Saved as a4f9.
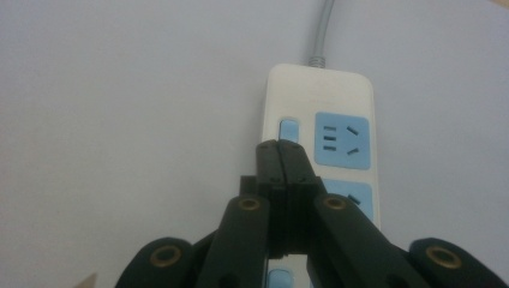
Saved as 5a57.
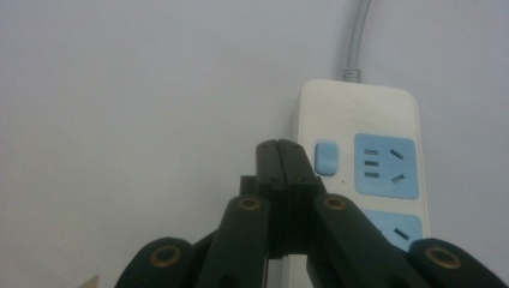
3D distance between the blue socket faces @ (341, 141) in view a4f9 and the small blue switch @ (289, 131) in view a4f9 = 3.3 cm
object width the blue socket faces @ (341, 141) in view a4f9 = 3.4 cm
